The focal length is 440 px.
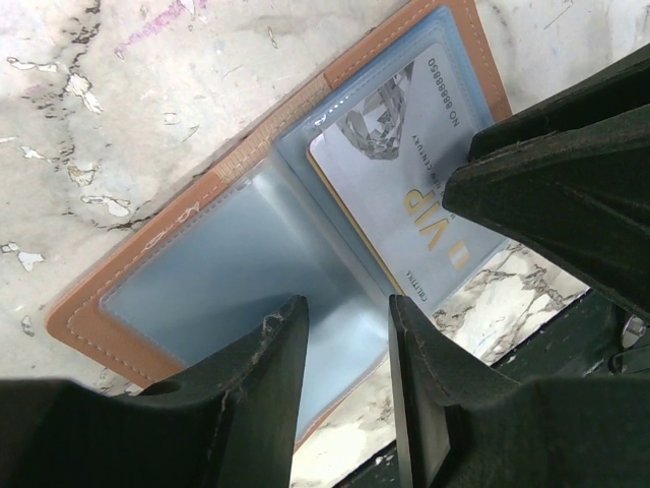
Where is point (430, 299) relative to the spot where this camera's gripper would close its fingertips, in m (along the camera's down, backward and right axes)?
(0.002, -0.026, 0.034)

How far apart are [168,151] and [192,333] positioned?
54 millimetres

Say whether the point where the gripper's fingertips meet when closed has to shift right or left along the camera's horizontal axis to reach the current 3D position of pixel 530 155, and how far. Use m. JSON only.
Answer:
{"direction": "right", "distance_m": 0.047}

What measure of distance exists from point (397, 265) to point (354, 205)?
31mm

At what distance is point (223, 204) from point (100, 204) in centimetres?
3.1

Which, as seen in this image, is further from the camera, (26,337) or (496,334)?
(496,334)

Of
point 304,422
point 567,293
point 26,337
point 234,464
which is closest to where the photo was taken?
point 234,464

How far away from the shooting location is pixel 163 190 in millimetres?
125

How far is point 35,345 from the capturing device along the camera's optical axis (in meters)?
0.123

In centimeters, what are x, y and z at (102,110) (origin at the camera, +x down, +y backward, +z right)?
(-3.2, -11.3, -5.4)

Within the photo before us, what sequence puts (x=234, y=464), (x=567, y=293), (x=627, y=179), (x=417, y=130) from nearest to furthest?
(x=234, y=464)
(x=627, y=179)
(x=417, y=130)
(x=567, y=293)

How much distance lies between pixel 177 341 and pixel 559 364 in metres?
0.236

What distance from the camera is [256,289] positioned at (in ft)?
0.469

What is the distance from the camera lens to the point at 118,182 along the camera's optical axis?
4.70 inches

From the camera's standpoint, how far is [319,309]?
15.7cm

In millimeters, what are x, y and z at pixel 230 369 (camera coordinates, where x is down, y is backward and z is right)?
(24, -85, -18)

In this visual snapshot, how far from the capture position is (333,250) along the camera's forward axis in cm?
15.1

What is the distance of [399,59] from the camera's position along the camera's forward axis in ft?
0.450

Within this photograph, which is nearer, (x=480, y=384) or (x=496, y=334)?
(x=480, y=384)

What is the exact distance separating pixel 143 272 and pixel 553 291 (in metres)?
0.208

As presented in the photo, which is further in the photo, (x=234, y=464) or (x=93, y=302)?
(x=93, y=302)

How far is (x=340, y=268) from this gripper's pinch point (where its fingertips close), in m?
0.014

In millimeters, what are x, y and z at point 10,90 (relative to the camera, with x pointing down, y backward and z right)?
(-34, -104, -69)

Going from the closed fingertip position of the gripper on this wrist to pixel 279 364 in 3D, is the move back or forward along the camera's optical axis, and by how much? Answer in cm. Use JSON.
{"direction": "back", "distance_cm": 5.3}

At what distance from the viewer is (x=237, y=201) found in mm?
134

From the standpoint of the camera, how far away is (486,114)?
0.515ft

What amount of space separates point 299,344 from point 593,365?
0.256 metres
